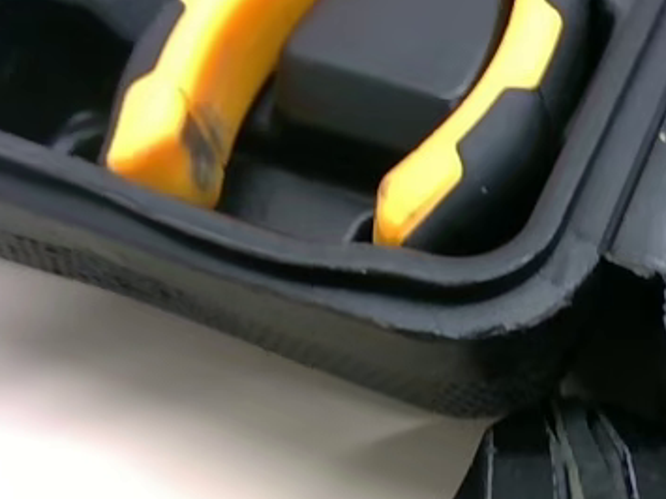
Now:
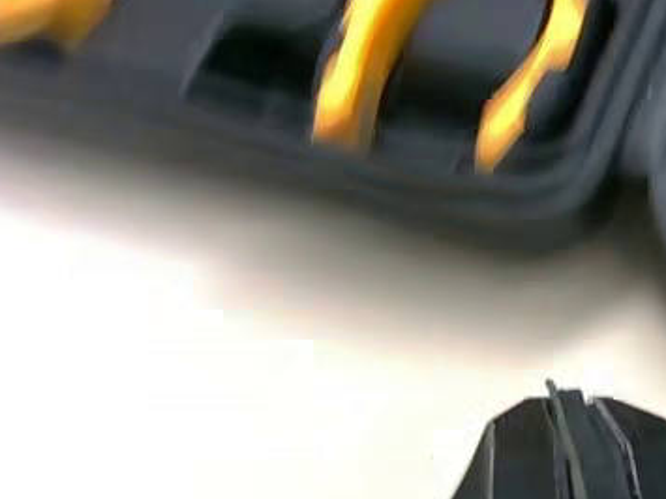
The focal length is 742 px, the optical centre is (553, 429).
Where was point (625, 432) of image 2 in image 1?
on the gripper
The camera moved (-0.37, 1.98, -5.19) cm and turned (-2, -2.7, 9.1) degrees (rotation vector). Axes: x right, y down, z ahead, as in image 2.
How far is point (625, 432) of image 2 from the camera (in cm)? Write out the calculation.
Match in image 1: it moves with the camera, so can't triangulate
Depth by eye ~ 7.6 cm
